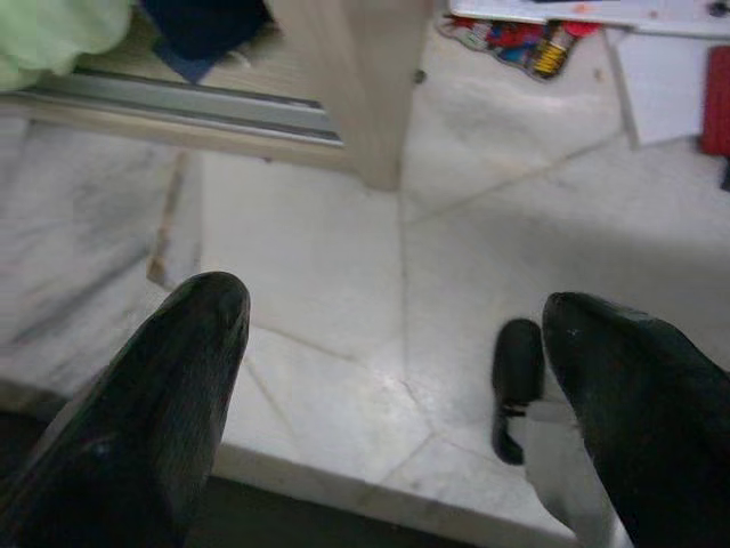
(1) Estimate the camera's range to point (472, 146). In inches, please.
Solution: 25.8in.
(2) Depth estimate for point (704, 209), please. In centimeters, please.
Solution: 60.1cm.
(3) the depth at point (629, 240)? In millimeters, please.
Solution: 617mm.
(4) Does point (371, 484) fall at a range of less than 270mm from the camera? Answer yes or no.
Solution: No.
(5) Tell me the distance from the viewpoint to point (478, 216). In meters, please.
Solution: 0.650m.
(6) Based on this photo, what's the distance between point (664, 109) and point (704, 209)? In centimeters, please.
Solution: 14.2cm.
